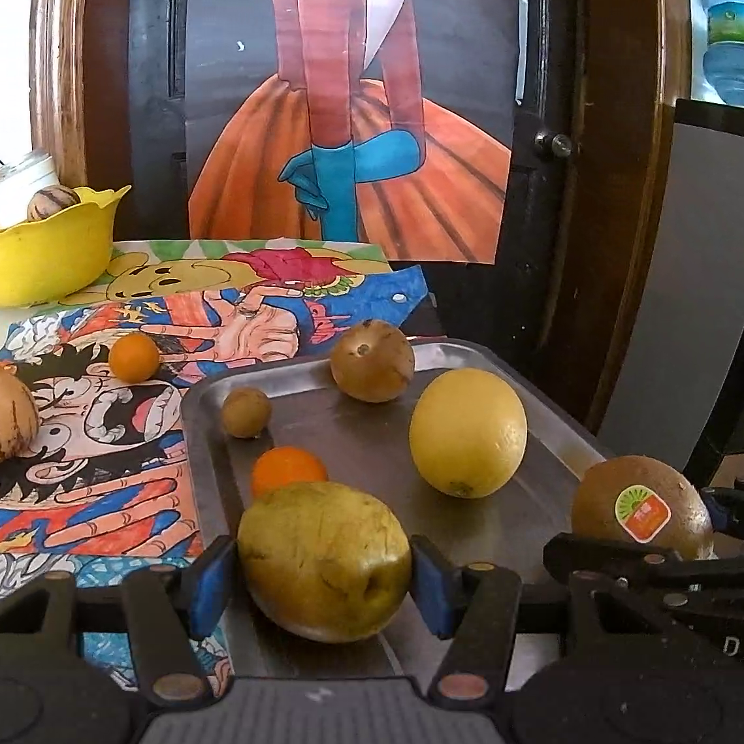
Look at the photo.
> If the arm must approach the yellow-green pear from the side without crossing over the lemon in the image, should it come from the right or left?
left
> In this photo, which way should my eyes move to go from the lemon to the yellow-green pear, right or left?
left
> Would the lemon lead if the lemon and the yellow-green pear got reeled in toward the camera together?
no
